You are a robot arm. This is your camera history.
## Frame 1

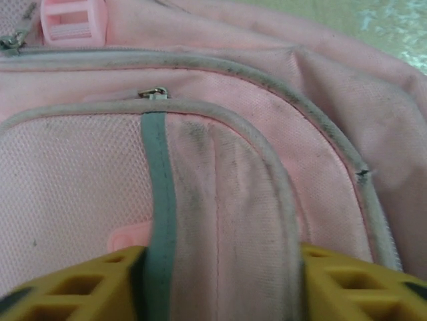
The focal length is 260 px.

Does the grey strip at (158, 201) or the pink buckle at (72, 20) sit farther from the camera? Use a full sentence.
Seen from the camera, of the grey strip at (158, 201) and the pink buckle at (72, 20) the further one is the pink buckle.
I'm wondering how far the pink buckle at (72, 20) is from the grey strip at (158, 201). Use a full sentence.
Between the grey strip at (158, 201) and the pink buckle at (72, 20), the distance is 89 millimetres.
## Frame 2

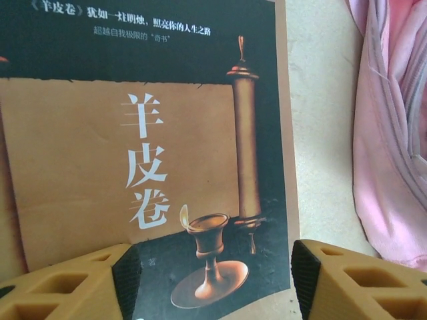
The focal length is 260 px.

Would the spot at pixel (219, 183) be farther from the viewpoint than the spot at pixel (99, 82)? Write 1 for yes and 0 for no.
1
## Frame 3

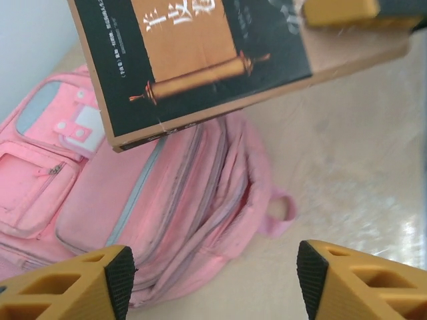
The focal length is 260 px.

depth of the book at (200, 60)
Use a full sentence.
In camera coordinates, the book at (200, 60) has a depth of 159 millimetres.
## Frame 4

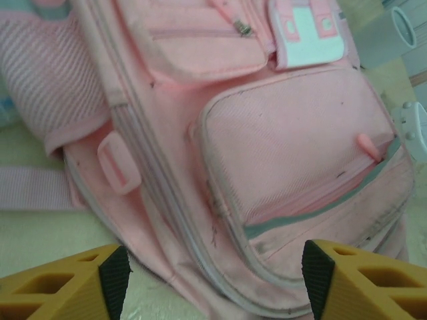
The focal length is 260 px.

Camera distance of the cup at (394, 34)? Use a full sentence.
The z-distance from the camera to the cup at (394, 34) is 400 millimetres.
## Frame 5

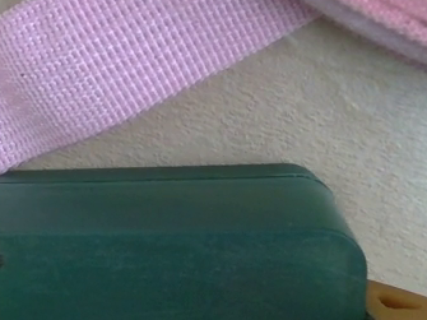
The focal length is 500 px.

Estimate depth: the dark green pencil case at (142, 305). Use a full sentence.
The dark green pencil case at (142, 305) has a depth from the camera of 73 millimetres.
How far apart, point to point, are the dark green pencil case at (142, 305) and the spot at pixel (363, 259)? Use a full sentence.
The distance separating the dark green pencil case at (142, 305) and the spot at pixel (363, 259) is roughly 32 millimetres.
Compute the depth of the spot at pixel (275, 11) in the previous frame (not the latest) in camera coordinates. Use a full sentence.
Measured from the camera, the spot at pixel (275, 11) in the previous frame (not the latest) is 243 millimetres away.
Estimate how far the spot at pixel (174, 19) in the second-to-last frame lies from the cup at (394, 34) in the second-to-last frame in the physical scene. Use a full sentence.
The distance from the cup at (394, 34) in the second-to-last frame to the spot at pixel (174, 19) in the second-to-last frame is 393 millimetres.
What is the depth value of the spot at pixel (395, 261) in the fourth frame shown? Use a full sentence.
The distance from the camera to the spot at pixel (395, 261) in the fourth frame shown is 71 millimetres.
